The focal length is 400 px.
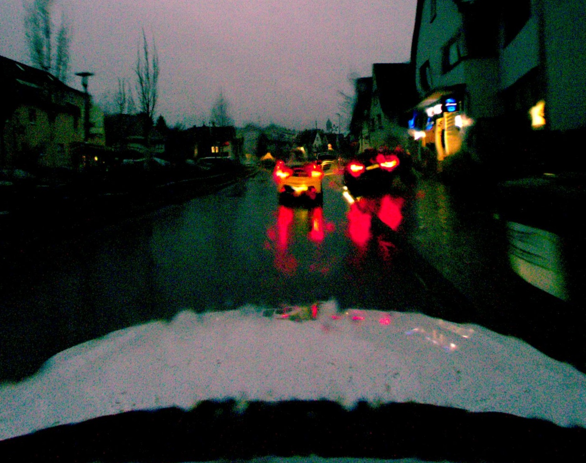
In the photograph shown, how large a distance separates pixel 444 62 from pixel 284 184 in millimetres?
9185

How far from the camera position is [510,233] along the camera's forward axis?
10.8 feet

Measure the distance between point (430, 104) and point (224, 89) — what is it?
16.5 meters

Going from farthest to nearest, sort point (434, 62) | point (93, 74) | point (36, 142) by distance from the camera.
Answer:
point (36, 142)
point (434, 62)
point (93, 74)

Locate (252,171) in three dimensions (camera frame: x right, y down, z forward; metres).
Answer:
(-4.15, -6.05, 41.16)

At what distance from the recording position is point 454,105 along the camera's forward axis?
14406 millimetres

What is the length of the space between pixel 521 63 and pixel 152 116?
13.4 m

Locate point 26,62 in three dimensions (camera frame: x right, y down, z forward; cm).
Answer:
(-691, -428, 982)

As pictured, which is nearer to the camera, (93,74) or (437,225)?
(437,225)

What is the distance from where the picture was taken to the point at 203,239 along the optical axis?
7897mm

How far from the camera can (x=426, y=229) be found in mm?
8260

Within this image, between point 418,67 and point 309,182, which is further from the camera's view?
point 418,67

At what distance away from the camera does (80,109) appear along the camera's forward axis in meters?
13.7

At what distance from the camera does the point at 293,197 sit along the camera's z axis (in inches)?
576

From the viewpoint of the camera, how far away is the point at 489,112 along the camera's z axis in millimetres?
14004

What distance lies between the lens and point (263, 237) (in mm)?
7934

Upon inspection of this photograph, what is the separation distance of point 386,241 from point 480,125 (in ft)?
29.8

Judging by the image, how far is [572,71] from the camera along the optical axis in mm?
8881

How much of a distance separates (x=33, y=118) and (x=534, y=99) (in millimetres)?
35582

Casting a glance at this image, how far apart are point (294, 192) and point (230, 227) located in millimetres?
5858

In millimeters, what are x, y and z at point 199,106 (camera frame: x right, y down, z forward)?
(-13343, -17344, 55347)

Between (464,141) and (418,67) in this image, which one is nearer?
(464,141)

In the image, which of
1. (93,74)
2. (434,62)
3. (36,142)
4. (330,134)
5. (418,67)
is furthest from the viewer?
(330,134)
